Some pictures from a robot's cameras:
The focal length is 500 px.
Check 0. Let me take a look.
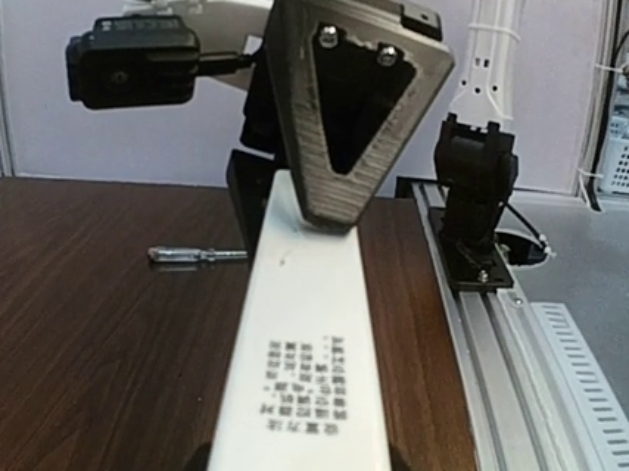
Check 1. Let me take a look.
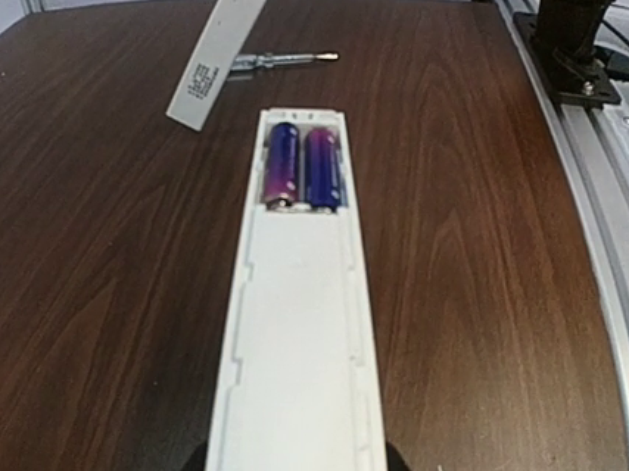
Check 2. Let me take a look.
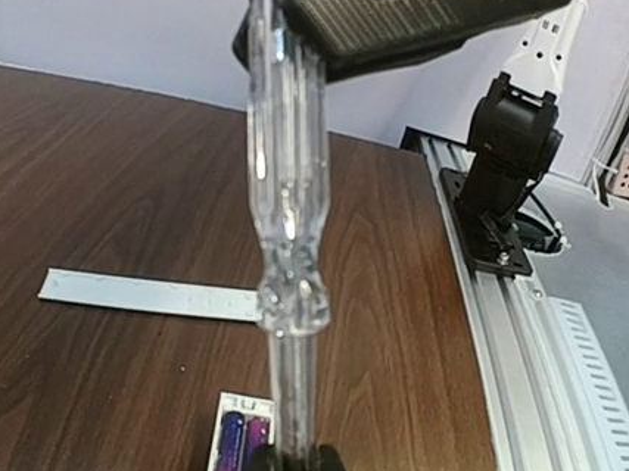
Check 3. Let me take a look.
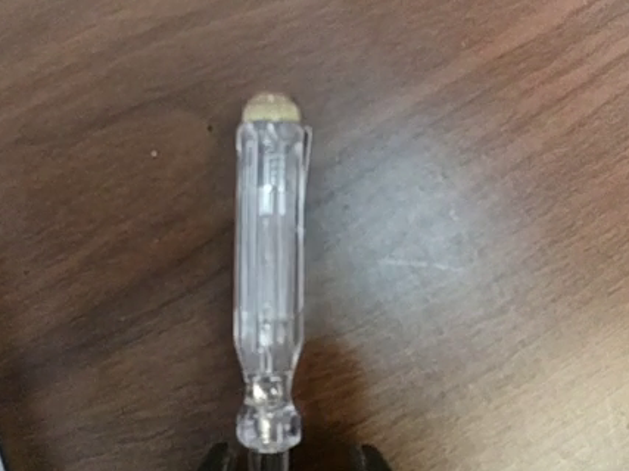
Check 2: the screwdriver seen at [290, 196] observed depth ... 81 mm
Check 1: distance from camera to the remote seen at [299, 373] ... 89 mm
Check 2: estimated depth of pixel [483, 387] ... 319 mm
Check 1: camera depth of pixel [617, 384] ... 205 mm
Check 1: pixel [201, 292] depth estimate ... 257 mm
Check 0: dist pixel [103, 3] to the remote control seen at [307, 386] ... 778 mm
